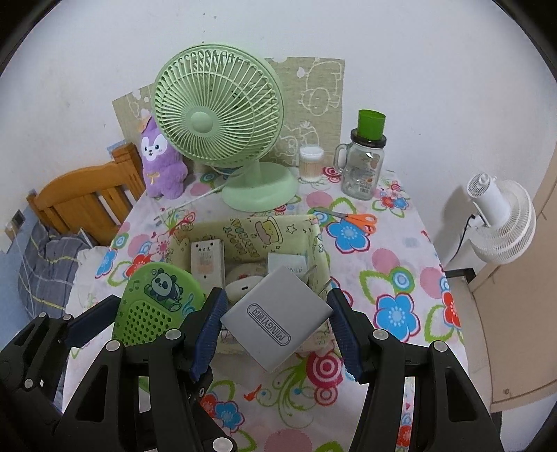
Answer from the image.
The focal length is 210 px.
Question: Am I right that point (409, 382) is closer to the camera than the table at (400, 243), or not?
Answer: yes

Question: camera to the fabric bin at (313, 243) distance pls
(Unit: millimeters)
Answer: 261 mm

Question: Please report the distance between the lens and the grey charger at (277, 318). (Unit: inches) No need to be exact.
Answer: 4 in

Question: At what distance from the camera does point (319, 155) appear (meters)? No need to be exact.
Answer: 0.44 m

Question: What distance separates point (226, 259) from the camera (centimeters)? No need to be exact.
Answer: 33 cm

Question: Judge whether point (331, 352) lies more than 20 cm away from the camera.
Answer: yes

